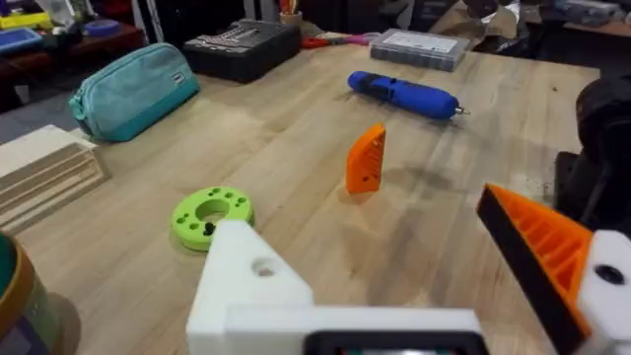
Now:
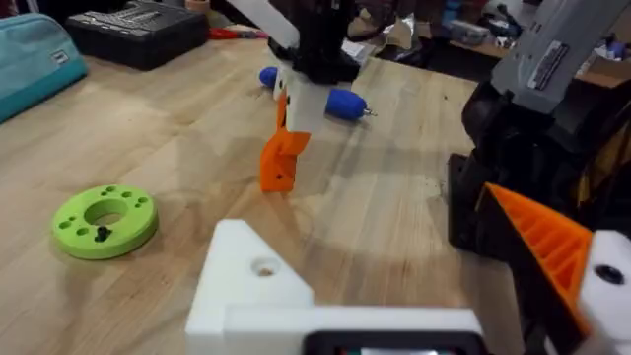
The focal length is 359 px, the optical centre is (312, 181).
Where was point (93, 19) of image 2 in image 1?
[203, 42]
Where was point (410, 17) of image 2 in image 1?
[515, 2]
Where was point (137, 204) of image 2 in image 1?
[237, 204]
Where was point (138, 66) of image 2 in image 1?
[240, 80]
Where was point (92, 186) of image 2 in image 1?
[201, 188]
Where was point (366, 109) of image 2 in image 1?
[458, 108]
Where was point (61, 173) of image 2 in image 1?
[178, 176]
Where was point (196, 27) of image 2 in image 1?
[290, 39]
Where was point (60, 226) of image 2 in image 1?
[177, 221]
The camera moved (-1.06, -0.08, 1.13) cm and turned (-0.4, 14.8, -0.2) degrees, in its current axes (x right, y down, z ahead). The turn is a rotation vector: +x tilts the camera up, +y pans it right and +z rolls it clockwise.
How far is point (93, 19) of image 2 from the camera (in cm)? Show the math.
Same point in image 1: (203, 42)
Lens distortion: small
With the camera's turn undone = (203, 42) rotated by (0.4, -14.8, 0.2) degrees = (90, 21)
Shift in x = 90 - 93 = -3 px, too small to triangulate
Estimated depth: about 65.3 cm
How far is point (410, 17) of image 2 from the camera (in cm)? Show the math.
Same point in image 1: (515, 2)
Lens distortion: small
With the camera's turn undone = (515, 2) rotated by (0.4, -14.8, 0.2) degrees = (407, 18)
Shift in x = 407 - 410 = -3 px, too small to triangulate
Estimated depth: about 163.2 cm
